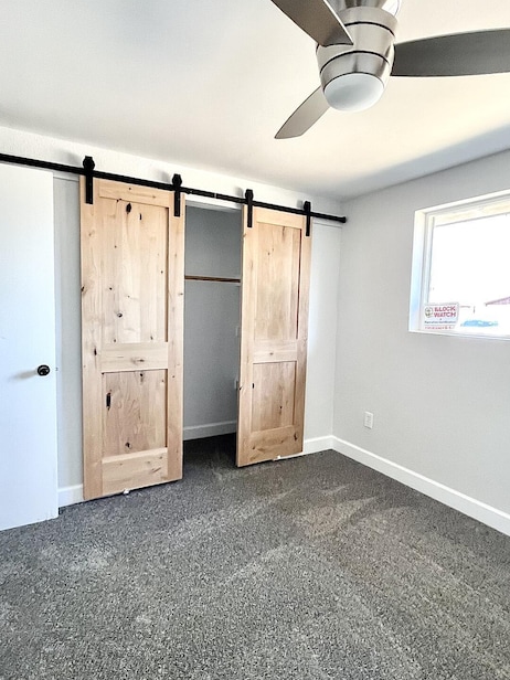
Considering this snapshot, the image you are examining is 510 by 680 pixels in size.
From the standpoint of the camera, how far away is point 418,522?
2.50m

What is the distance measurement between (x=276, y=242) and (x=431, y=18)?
1984 millimetres

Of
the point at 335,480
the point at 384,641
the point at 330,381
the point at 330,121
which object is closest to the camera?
the point at 384,641

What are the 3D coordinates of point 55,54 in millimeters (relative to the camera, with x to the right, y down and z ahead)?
(-818, -1173, 1605)

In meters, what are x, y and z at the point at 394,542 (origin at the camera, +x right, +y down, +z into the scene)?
(0.82, 1.19, 2.28)

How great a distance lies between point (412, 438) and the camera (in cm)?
302

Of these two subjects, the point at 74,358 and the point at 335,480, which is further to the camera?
the point at 335,480

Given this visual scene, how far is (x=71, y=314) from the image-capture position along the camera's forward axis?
2571 millimetres

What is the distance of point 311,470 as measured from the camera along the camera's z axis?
3.28m

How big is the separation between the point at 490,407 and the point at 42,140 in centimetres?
330

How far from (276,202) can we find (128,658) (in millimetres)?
3072

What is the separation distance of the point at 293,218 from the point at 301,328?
956 millimetres

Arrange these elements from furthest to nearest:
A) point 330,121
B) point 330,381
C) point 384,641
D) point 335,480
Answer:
point 330,381 → point 335,480 → point 330,121 → point 384,641

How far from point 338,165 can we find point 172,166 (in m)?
1.19

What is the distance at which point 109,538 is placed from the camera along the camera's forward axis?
2.27 m

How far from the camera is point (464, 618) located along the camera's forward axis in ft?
5.68

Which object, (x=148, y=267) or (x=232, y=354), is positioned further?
(x=232, y=354)

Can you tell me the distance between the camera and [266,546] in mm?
2217

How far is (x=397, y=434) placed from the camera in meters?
3.14

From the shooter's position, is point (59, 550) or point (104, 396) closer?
point (59, 550)

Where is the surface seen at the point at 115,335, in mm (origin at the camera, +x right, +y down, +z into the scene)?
(-961, -34, 2687)

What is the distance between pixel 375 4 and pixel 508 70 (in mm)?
462

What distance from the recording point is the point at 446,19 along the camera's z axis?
53.4 inches
